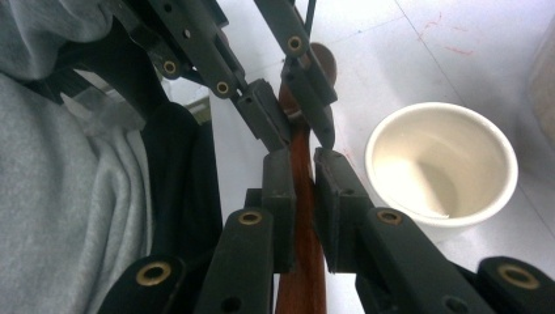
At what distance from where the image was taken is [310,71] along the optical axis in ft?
0.388

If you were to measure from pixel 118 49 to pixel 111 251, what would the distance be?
0.251m

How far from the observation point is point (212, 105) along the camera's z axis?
0.279m

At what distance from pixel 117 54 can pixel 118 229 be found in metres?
0.227

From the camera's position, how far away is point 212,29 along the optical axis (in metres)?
0.114

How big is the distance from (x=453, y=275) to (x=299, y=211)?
0.048 meters

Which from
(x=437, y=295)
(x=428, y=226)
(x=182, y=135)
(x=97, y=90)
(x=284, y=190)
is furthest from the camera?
(x=97, y=90)

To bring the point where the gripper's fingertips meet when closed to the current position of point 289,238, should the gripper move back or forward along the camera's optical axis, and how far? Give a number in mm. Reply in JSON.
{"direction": "back", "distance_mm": 37}

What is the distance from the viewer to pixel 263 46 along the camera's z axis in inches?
11.49

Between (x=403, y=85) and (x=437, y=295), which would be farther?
(x=403, y=85)

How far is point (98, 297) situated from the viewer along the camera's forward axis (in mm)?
254

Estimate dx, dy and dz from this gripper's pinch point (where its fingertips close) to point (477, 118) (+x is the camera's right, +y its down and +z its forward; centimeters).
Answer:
(8.6, -2.5, 2.1)

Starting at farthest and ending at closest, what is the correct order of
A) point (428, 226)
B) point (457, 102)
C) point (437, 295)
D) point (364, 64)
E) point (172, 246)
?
point (172, 246)
point (364, 64)
point (457, 102)
point (428, 226)
point (437, 295)

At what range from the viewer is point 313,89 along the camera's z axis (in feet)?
0.403

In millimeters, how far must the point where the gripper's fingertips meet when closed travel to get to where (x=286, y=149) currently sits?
11

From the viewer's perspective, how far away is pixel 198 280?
6.3 centimetres

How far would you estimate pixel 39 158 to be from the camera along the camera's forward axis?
26.9 centimetres

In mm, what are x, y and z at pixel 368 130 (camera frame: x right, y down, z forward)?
(72, -21, 223)

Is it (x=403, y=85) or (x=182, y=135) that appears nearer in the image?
(x=403, y=85)

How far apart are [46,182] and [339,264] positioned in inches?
11.84

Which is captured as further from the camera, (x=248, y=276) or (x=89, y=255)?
(x=89, y=255)

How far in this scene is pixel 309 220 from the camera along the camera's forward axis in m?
0.091

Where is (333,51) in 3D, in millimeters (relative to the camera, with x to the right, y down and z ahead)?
(52, -98, 265)

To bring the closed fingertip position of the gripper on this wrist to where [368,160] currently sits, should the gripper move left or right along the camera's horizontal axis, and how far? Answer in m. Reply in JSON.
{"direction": "right", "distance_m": 0.036}

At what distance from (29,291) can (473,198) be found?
320 mm

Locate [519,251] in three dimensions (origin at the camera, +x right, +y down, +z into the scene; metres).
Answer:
(0.140, 0.055, 0.164)

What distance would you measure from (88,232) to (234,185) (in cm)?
15.2
